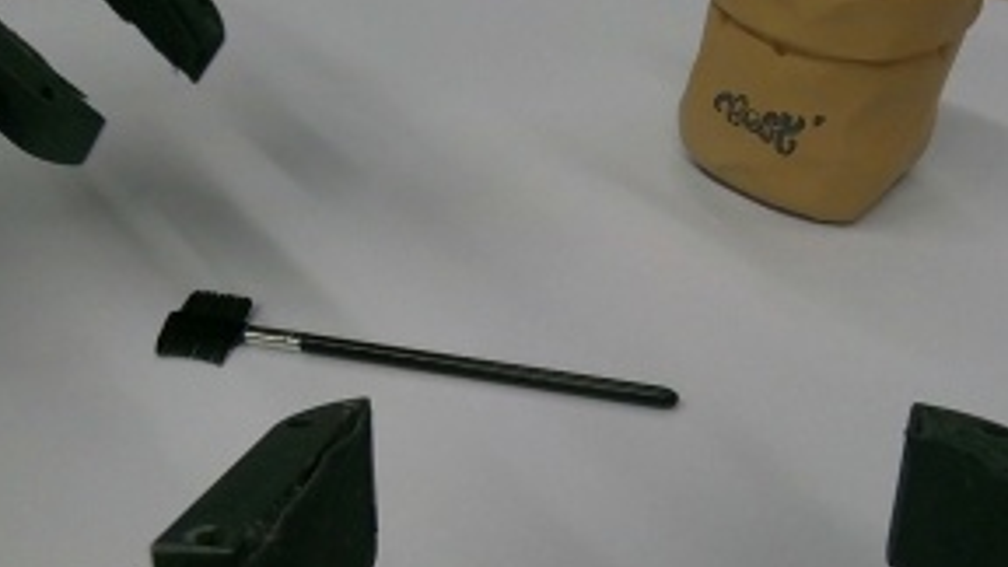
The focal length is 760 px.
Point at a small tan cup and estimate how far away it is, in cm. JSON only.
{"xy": [831, 43], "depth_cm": 20.9}
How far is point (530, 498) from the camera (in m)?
0.193
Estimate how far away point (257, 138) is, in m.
0.313
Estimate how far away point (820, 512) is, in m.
0.185
